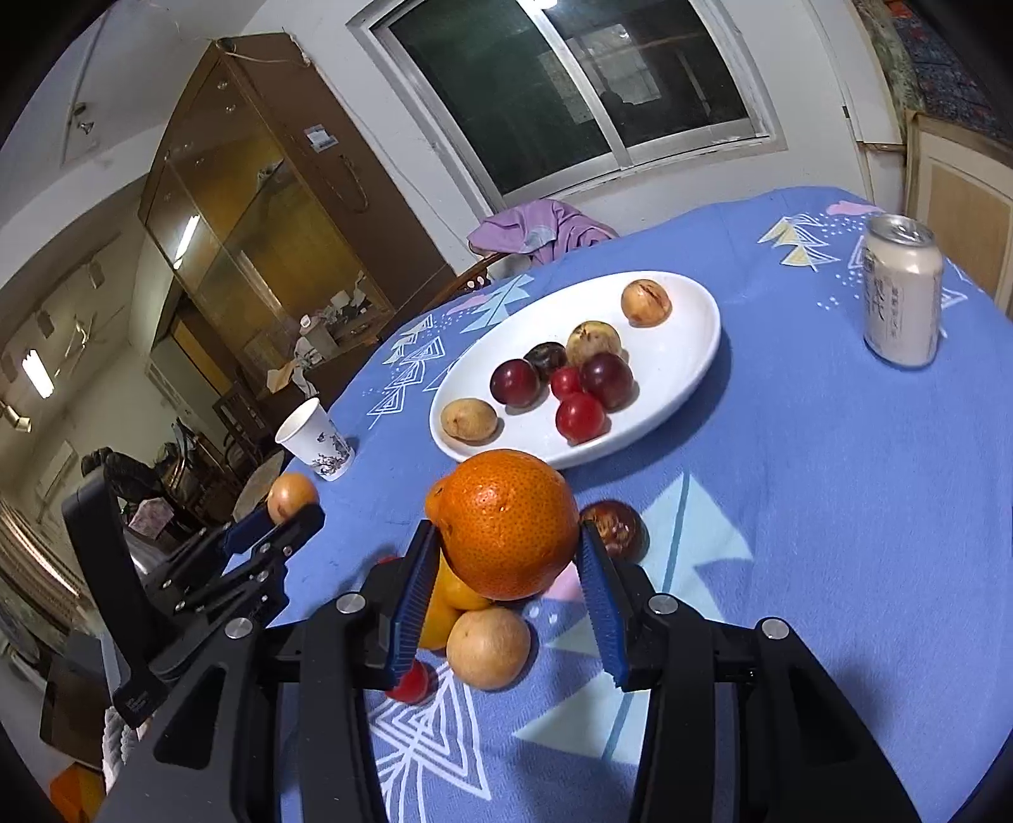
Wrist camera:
Would an on-camera flash light the large orange at (504, 509) more strongly than the yellowish fruit at (490, 641)?
yes
Subtracting the camera distance of the large orange at (504, 509) from that of the dark round fruit at (606, 375), is the result negative or positive?
positive
